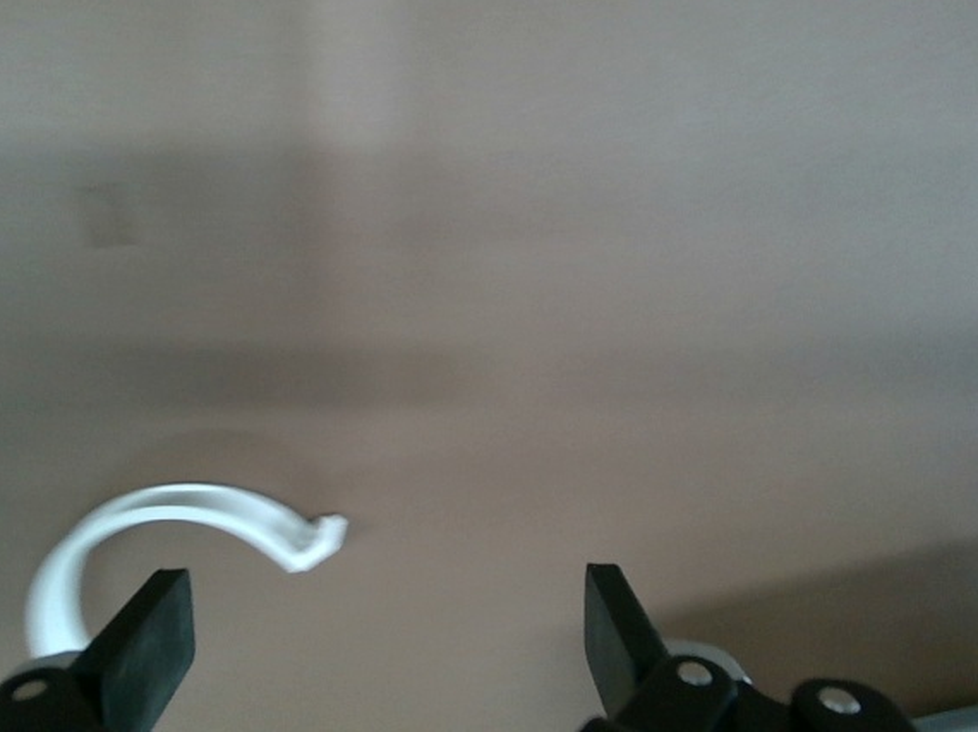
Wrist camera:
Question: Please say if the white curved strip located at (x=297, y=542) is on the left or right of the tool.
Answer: Left

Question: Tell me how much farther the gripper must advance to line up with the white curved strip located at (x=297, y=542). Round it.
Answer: Around 18 centimeters

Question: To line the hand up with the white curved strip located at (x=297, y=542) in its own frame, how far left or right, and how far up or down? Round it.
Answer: 6 centimeters left; 7 centimeters down

